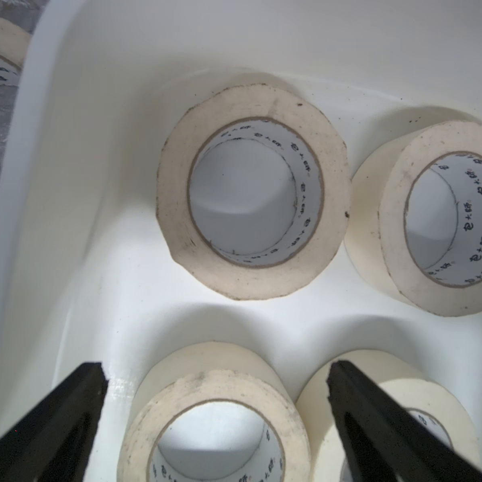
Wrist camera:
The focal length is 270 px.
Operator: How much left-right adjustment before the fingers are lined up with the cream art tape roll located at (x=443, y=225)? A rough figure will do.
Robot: right by 18cm
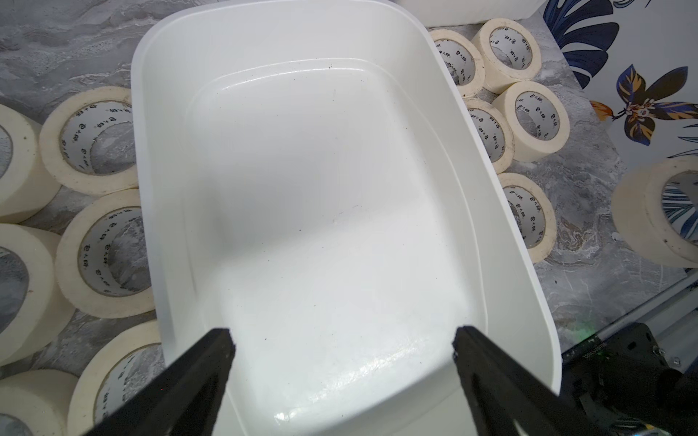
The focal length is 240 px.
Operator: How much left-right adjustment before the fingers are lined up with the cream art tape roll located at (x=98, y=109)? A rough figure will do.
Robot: left by 27cm
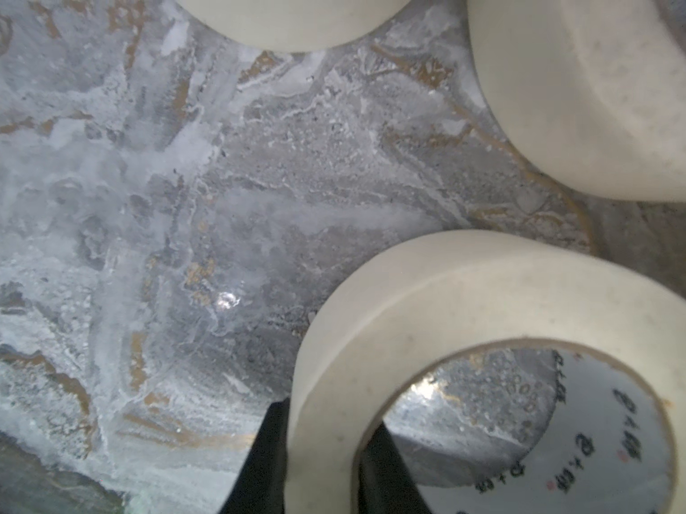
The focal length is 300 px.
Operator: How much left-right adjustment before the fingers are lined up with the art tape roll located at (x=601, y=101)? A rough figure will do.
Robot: right by 6cm
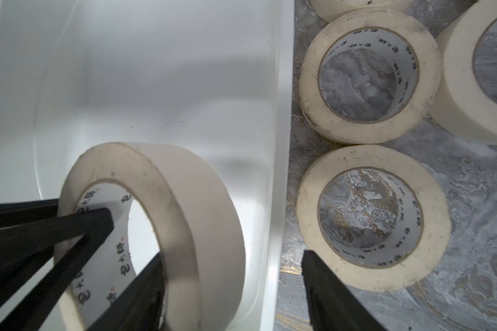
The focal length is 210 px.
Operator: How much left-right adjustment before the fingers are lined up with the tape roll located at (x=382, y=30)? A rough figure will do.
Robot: right by 13cm
